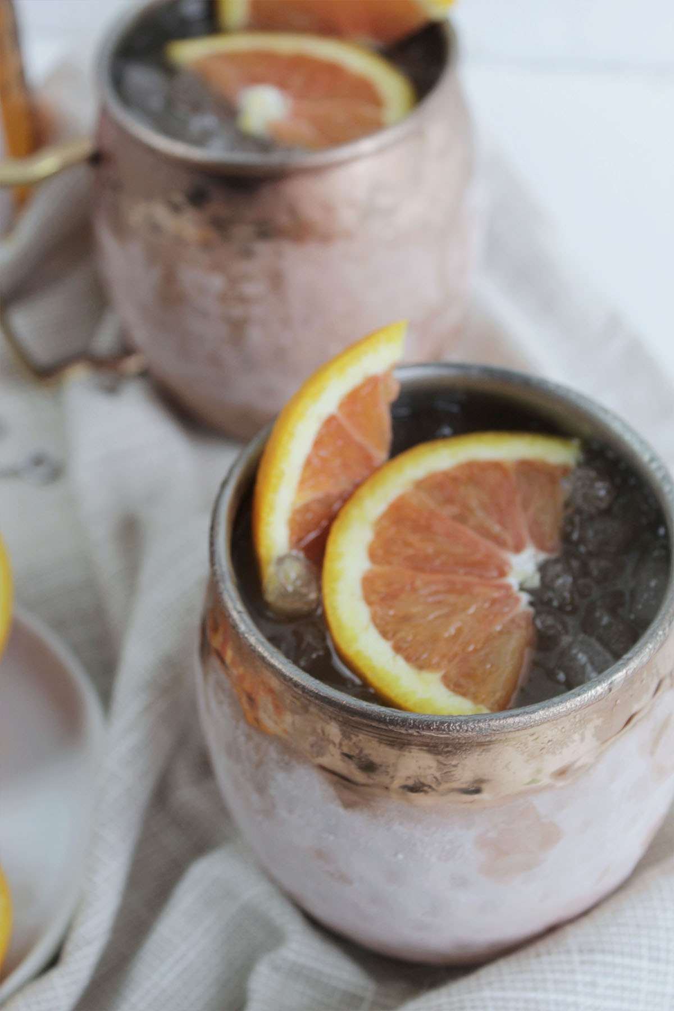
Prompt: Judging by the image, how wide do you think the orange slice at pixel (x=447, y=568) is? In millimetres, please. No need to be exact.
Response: Roughly 51 mm.

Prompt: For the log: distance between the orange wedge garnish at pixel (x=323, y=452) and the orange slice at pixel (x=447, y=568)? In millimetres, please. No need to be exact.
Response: Roughly 31 mm.

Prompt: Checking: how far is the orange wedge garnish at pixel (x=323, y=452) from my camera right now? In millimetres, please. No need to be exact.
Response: Roughly 316 mm.

